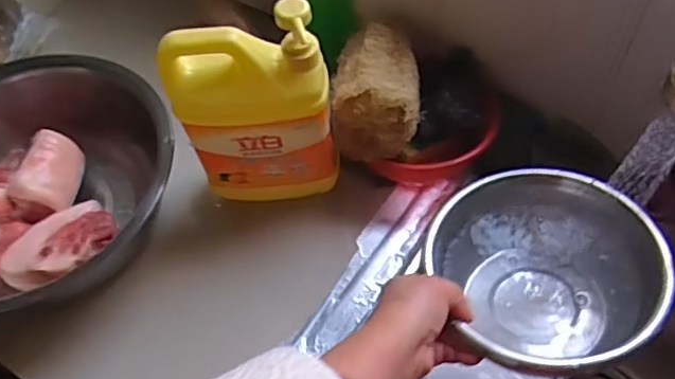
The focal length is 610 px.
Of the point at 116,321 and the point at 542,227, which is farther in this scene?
the point at 116,321

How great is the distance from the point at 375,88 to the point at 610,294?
28.5cm

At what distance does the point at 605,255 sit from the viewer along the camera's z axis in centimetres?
51.5

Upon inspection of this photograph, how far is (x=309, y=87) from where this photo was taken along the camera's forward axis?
0.555m

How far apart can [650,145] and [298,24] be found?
0.296m

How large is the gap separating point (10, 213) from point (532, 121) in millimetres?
596

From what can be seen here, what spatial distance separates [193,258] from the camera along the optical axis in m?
0.781

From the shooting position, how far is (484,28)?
2.270ft

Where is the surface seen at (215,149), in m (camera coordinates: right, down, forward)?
(-0.120, -0.038, 0.607)

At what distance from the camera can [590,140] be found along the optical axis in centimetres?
69.1

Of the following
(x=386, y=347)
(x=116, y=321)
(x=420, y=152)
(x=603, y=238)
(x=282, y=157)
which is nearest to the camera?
(x=386, y=347)

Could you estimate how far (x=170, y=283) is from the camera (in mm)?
786

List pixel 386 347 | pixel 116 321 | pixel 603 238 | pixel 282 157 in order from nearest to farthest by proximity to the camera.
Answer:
pixel 386 347 < pixel 603 238 < pixel 282 157 < pixel 116 321

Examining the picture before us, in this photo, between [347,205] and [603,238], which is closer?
[603,238]

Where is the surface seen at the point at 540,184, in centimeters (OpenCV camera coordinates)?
(18.9, -0.4, 55.4)

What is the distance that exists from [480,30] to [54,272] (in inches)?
20.76

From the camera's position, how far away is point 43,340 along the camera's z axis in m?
0.742

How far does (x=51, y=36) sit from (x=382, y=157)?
0.477 meters

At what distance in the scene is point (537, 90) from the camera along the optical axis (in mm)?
707

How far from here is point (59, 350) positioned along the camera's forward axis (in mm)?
751

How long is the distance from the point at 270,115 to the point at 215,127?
0.182ft

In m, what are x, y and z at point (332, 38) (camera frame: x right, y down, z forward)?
(-0.005, -0.176, 0.721)

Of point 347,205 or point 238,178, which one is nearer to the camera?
point 238,178
